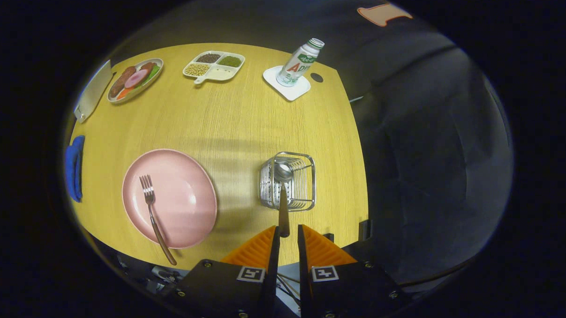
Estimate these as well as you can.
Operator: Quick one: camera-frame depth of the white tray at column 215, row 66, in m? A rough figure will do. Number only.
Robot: 0.33
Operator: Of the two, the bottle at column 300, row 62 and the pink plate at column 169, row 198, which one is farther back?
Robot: bottle
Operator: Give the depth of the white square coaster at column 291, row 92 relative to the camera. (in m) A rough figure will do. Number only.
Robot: 0.42
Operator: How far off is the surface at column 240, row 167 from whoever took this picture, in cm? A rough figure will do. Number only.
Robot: 30
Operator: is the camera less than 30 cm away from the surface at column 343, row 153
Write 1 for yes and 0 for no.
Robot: 0
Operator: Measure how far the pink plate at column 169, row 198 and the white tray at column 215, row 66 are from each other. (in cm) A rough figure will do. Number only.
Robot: 40
